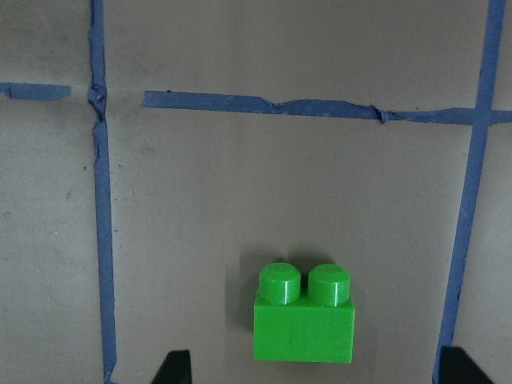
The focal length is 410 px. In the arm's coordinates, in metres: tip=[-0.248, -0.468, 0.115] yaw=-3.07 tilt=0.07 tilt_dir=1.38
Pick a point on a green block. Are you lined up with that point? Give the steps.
Green block: pixel (301, 325)
Going straight down, the gripper lands at: (304, 272)
Error right in the image ≈ -0.002 m
Error up in the image ≈ -0.029 m
Image right, in the arm's axes = (cos(yaw), sin(yaw)) = (cos(-3.07), sin(-3.07)) = (-0.997, -0.072)
Image up, in the arm's axes = (-sin(yaw), cos(yaw)) = (0.072, -0.997)
Move = error right × image right + error up × image up = -0.002 × (-0.997, -0.072) + (-0.029) × (0.072, -0.997) = (0.000, 0.029) m
Target = tip + move = (-0.248, -0.468) + (0.000, 0.029) = (-0.248, -0.439) m
Distance to move = √(0.000² + 0.029²) = 0.029 m
Lined up (within 0.02 m)? 0.029 ≥ 0.02, so no
